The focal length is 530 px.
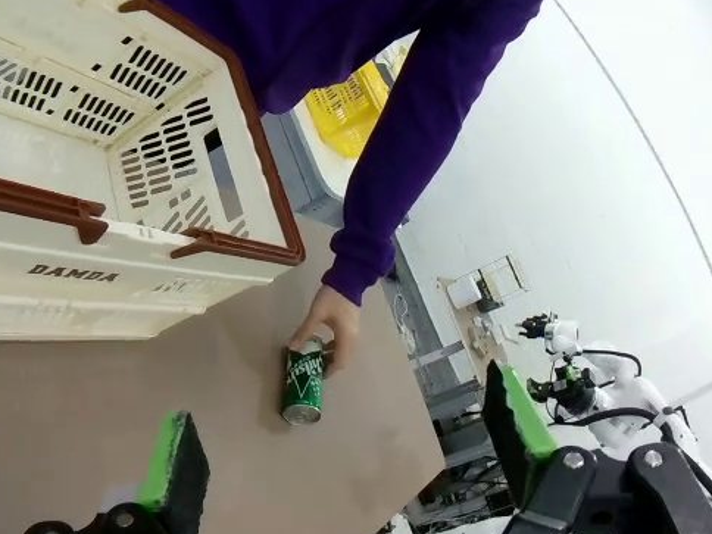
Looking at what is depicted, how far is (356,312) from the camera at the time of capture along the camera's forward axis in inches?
28.86

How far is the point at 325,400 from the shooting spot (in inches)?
31.71

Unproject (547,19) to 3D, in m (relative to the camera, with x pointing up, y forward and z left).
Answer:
(2.030, 3.926, -1.628)

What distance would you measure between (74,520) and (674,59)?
179.87 inches

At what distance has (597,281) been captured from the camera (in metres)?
3.901

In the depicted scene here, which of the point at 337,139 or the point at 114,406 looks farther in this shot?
the point at 337,139

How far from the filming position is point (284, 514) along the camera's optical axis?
0.597 meters

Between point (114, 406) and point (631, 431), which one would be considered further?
point (631, 431)

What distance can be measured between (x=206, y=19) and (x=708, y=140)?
4101 mm

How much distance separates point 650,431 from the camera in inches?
40.35

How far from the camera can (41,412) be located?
37.7cm

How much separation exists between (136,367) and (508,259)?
2900 millimetres

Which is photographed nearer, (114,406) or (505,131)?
(114,406)

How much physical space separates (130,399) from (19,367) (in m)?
0.122

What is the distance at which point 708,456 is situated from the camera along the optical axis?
11.282ft

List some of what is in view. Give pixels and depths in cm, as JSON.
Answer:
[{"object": "can", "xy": [303, 384], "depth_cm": 68.5}]

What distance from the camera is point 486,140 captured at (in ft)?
13.892

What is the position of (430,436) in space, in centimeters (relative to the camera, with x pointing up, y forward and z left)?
(-37.8, 115.2, -17.0)
